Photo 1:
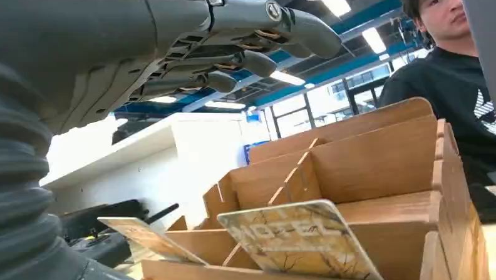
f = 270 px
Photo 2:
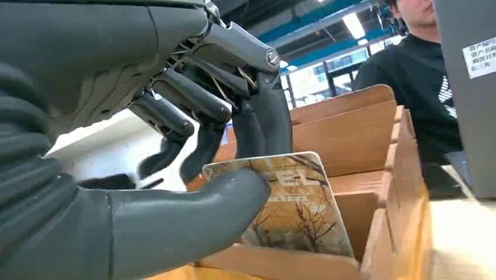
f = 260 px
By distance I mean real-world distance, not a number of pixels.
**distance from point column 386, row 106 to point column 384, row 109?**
0.2 cm.

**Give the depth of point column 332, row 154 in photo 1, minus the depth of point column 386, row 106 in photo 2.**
3.7 cm.

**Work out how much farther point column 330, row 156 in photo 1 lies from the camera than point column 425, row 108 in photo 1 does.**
3.1 cm.

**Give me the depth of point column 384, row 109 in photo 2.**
18.6 cm.

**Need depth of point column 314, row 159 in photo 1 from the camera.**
23.2 cm.

